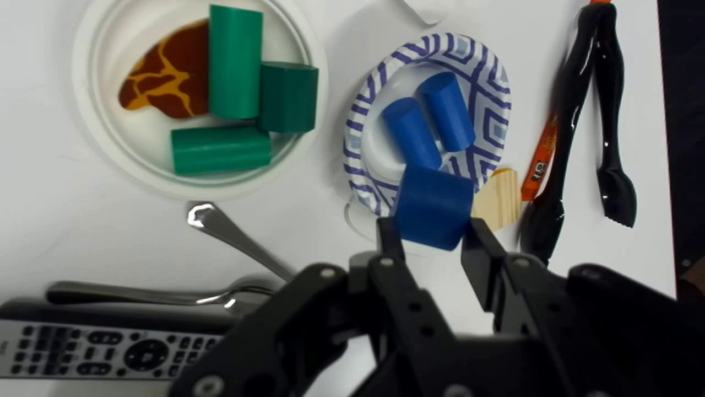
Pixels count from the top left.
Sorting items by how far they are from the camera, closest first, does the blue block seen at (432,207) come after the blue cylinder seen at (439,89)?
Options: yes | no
no
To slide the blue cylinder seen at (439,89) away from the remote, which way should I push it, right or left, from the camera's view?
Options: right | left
right
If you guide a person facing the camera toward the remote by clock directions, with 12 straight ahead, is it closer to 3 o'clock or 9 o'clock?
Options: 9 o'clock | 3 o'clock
3 o'clock
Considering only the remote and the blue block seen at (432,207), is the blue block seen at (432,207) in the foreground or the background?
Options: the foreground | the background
the foreground
